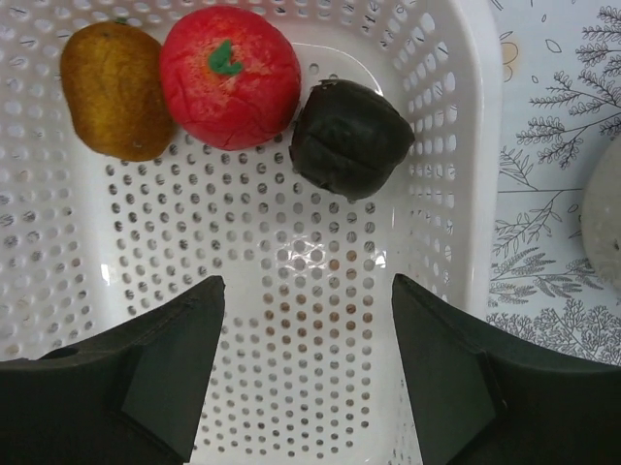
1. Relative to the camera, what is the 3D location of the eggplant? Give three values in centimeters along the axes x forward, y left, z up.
(16.6, -1.7, 4.2)
